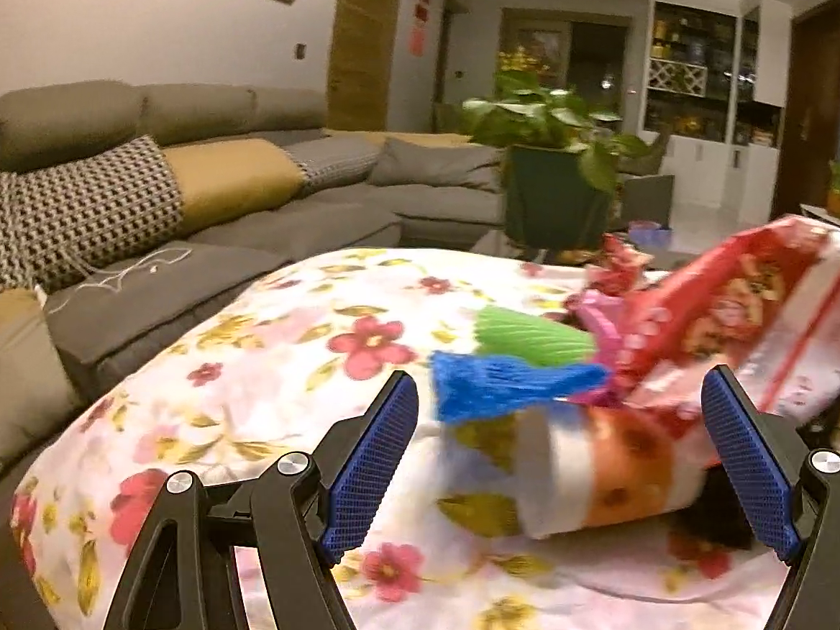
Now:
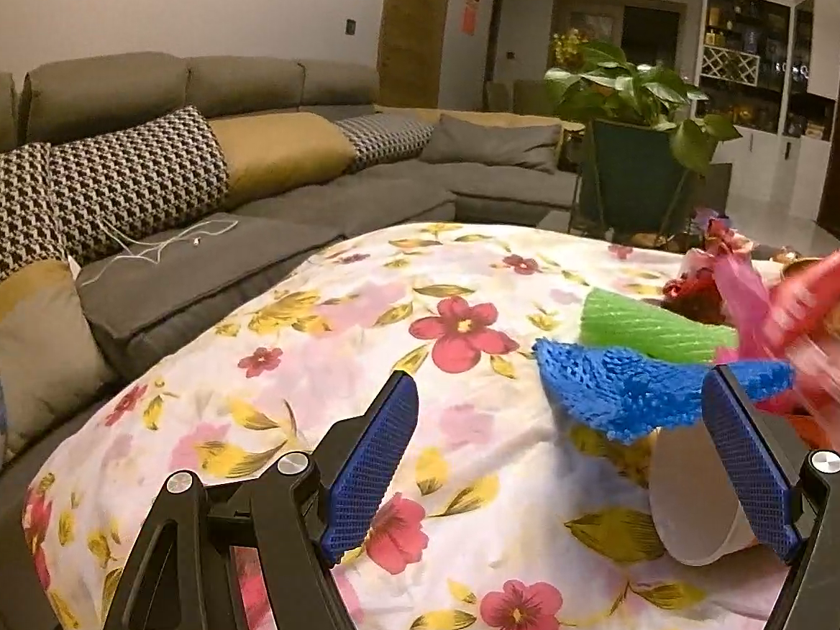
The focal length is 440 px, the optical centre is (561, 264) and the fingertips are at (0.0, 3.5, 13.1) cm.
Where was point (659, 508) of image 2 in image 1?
[523, 494]
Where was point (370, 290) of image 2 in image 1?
[297, 312]
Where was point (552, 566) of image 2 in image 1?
[418, 533]
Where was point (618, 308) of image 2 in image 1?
[504, 321]
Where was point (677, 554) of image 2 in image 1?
[530, 532]
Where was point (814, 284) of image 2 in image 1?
[669, 299]
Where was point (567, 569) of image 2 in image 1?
[430, 536]
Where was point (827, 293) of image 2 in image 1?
[683, 307]
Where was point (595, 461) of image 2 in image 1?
[471, 452]
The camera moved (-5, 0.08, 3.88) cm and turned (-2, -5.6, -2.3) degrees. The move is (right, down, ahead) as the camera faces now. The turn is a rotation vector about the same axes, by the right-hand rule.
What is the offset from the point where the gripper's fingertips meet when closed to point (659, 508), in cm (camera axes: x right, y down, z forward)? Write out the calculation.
Match in image 1: (523, 494)
Lens distortion: too large to triangulate
Estimated depth: about 16.4 cm
Right of the camera: about 4.2 cm
Down from the camera: about 10.4 cm
Offset = (right, down, depth) - fingertips = (4.2, 10.4, 16.4) - (0.0, 3.5, 13.1) = (4.2, 6.9, 3.3) cm
If I closed now, would that point be between the fingertips? no
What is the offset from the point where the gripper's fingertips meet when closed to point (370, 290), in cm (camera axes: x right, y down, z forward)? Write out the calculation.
Match in image 1: (297, 312)
Lens distortion: too large to triangulate
Estimated depth: about 31.3 cm
Right of the camera: about -14.6 cm
Down from the camera: about 1.9 cm
Offset = (right, down, depth) - fingertips = (-14.6, 1.9, 31.3) - (0.0, 3.5, 13.1) = (-14.6, -1.6, 18.2) cm
If I closed now, would that point be between the fingertips? no
